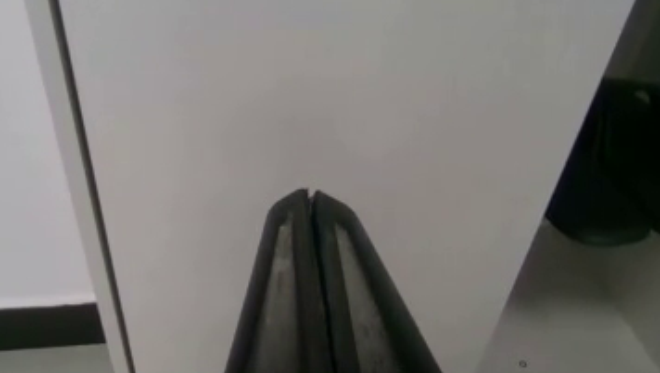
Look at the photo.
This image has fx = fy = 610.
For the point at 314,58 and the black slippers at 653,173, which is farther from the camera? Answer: the black slippers at 653,173
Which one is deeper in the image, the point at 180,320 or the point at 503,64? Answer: the point at 180,320
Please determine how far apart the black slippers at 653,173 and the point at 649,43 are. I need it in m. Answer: about 0.193 m
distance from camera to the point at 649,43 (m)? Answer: about 0.598 m
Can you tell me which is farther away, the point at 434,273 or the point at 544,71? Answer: the point at 434,273
